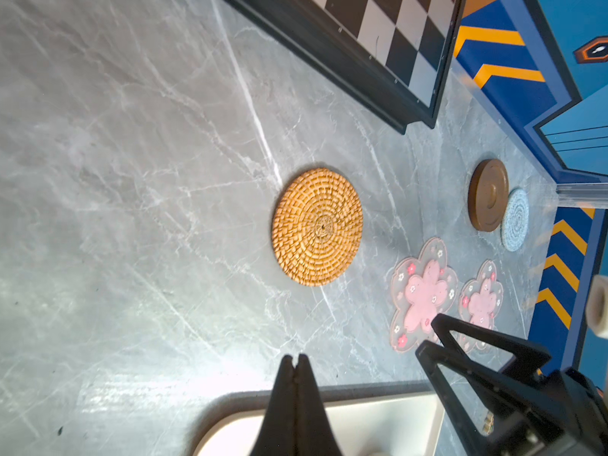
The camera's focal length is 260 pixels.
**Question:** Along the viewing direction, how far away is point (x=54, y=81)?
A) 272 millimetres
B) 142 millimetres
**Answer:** B

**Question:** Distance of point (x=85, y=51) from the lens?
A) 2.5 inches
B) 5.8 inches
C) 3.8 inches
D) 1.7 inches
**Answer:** B

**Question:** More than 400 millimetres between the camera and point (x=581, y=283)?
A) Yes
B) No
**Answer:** A

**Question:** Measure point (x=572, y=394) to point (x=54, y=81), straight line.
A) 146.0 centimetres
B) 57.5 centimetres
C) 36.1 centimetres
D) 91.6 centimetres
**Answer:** C

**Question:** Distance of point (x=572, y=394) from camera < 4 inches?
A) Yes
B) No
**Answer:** B

